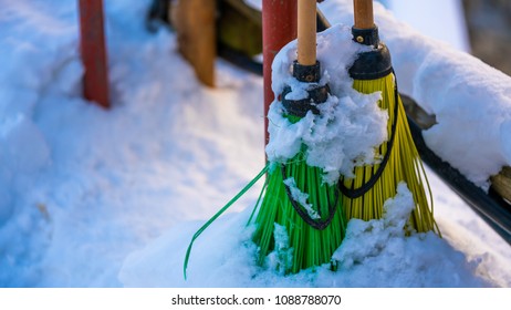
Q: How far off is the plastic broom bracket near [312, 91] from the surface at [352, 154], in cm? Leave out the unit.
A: 12.0
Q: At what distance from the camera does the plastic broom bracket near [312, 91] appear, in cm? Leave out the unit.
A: 168.1
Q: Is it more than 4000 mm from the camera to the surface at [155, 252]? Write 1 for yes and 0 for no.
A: 0
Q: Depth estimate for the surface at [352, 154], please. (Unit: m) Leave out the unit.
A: 1.727
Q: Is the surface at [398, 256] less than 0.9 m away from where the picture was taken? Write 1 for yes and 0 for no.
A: 0
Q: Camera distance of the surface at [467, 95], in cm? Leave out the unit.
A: 184.3
